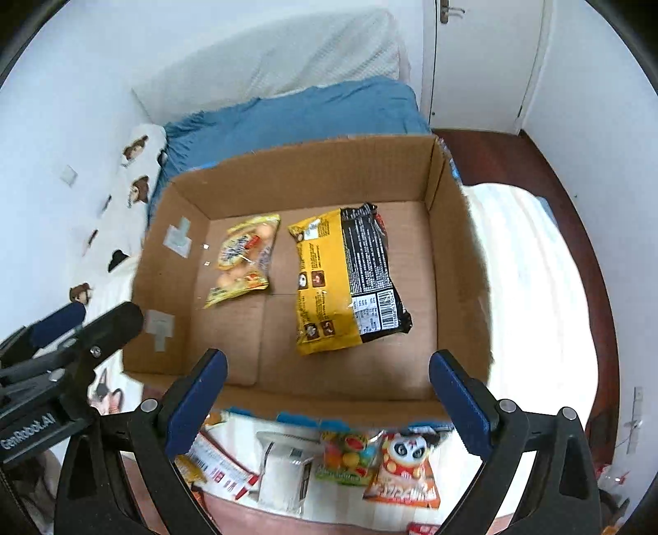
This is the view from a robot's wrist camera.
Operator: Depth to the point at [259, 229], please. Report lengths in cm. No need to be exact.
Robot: Its depth is about 30cm.
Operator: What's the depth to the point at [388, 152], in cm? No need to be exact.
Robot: About 23cm from the camera.
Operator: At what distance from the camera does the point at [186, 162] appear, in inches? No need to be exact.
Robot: I'd say 39in.
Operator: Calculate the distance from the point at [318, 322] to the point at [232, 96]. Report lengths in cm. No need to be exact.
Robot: 141cm
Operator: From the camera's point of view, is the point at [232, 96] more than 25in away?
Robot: yes
